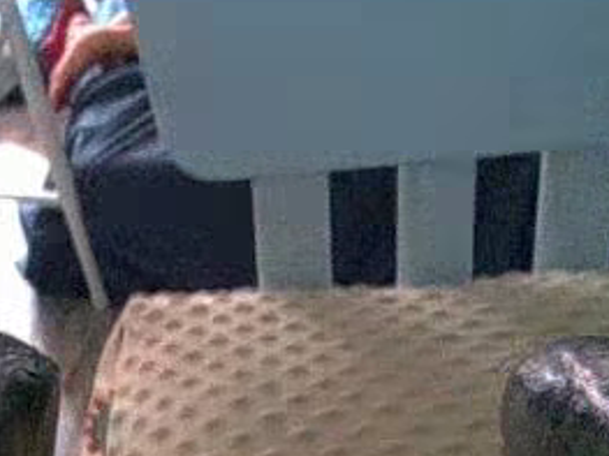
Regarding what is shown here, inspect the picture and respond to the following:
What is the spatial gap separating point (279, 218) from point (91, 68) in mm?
693

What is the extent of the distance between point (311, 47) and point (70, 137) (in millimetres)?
603

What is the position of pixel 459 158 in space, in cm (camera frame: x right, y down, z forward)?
(9.2, -4.0, 58.3)

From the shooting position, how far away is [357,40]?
0.546 m

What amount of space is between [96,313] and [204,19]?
2.272 feet

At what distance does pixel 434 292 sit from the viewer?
1.865 ft

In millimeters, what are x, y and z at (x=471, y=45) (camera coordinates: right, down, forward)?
(93, -101, 557)

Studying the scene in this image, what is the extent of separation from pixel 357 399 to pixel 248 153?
171 millimetres

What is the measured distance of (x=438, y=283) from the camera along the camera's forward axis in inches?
23.96

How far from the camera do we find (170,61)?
0.533 metres

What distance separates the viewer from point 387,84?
557 mm

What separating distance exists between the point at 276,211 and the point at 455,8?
0.153 meters

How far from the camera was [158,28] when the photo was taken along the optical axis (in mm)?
525

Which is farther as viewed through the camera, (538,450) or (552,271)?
(552,271)

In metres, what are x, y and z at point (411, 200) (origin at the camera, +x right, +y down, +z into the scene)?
(0.065, -0.016, 0.596)

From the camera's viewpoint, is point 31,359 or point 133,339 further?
point 133,339

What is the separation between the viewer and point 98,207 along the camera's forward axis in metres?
1.040

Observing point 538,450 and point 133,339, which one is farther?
point 133,339

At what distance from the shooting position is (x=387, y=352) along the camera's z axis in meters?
0.499

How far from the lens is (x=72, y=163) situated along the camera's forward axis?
1.034m

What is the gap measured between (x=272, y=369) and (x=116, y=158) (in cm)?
59.2
